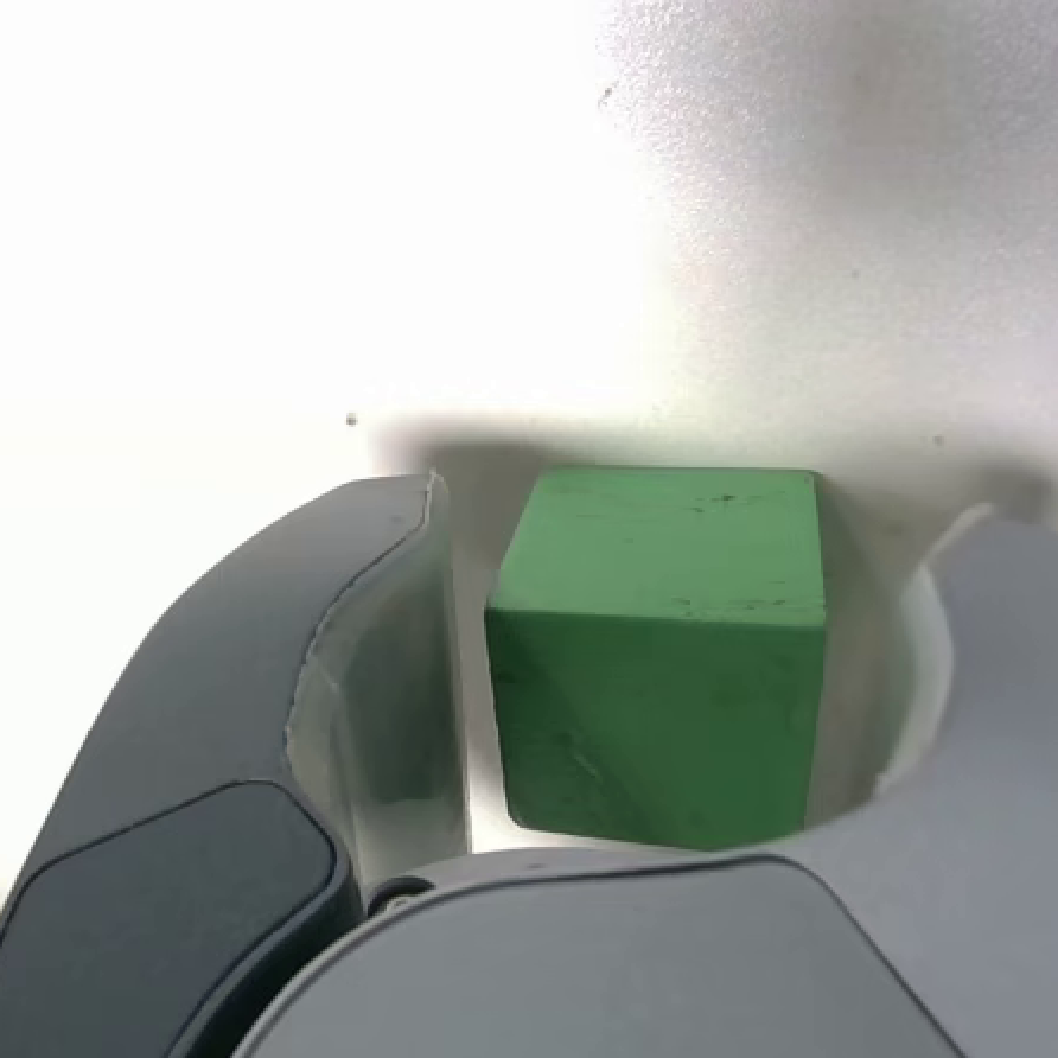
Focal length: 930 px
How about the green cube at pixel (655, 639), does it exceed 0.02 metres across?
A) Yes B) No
A)
